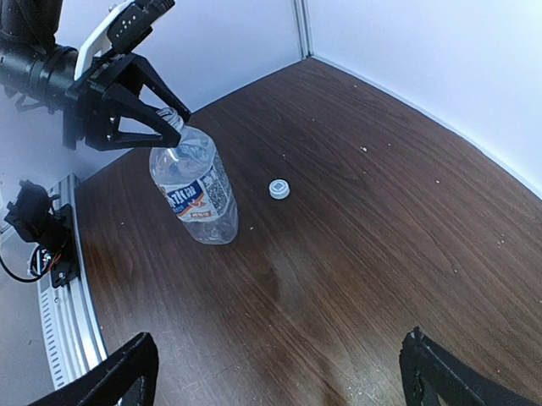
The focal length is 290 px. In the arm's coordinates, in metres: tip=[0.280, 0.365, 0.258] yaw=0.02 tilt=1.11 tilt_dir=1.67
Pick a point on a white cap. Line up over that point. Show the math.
White cap: pixel (279, 188)
Where the gripper would land: (313, 384)
Offset right in the image: about -0.032 m
Offset up in the image: about 0.286 m
Image right, in the arm's axes = (cos(yaw), sin(yaw)) = (cos(0.02), sin(0.02)) = (1.000, 0.020)
Image up, in the arm's axes = (-sin(yaw), cos(yaw)) = (-0.020, 1.000)
Move = offset right * image right + offset up * image up = -0.032 * (1.000, 0.020) + 0.286 * (-0.020, 1.000) = (-0.038, 0.285) m
Target = tip + move = (0.280, 0.365) + (-0.038, 0.285) = (0.242, 0.650) m
Distance to move = sqrt((-0.038)^2 + 0.285^2) = 0.288 m
Lined up before the move (within 0.02 m)? 0.288 >= 0.02, so no
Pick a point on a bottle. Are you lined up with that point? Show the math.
Bottle: pixel (189, 175)
Where the gripper would land: (313, 384)
Offset right in the image: about -0.099 m
Offset up in the image: about 0.179 m
Image right, in the arm's axes = (cos(yaw), sin(yaw)) = (cos(0.02), sin(0.02)) = (1.000, 0.020)
Image up, in the arm's axes = (-sin(yaw), cos(yaw)) = (-0.020, 1.000)
Move = offset right * image right + offset up * image up = -0.099 * (1.000, 0.020) + 0.179 * (-0.020, 1.000) = (-0.103, 0.177) m
Target = tip + move = (0.280, 0.365) + (-0.103, 0.177) = (0.177, 0.542) m
Distance to move = sqrt((-0.103)^2 + 0.177^2) = 0.205 m
Lined up (within 0.02 m)? 0.205 >= 0.02, so no
